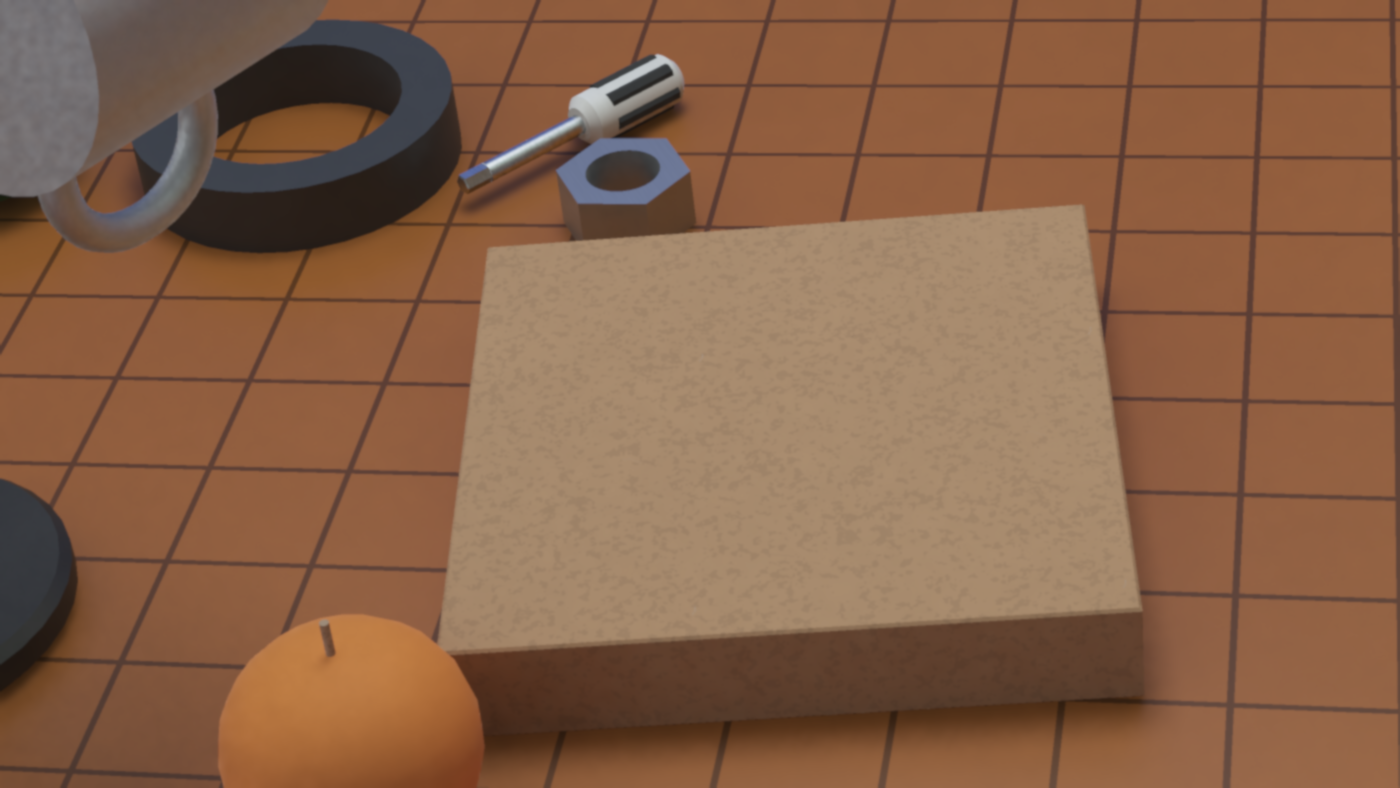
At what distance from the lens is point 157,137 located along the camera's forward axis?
1.062 metres

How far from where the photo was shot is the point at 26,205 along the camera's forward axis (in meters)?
1.081

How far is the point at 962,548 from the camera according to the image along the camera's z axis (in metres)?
0.839

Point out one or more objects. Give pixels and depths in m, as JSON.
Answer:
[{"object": "box", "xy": [792, 477], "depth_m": 0.870}, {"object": "screwdriver", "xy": [594, 116], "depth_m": 1.063}]

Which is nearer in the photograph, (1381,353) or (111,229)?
(111,229)

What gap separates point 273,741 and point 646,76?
36.7 centimetres

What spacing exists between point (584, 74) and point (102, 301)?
0.194m

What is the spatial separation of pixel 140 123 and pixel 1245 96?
45.2 cm

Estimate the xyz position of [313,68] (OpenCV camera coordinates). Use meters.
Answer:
(-0.135, -0.114, 1.107)

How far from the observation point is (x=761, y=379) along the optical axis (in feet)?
2.979

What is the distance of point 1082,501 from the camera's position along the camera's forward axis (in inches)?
33.45

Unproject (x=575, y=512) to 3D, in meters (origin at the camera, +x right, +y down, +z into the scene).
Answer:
(-0.034, 0.032, 0.868)

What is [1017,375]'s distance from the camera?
0.897 meters

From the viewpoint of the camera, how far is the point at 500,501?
0.875 m

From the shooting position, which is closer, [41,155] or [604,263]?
[41,155]

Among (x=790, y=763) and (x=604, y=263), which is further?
(x=604, y=263)

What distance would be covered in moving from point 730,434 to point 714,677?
0.087 meters

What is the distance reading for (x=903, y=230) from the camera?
3.154 ft
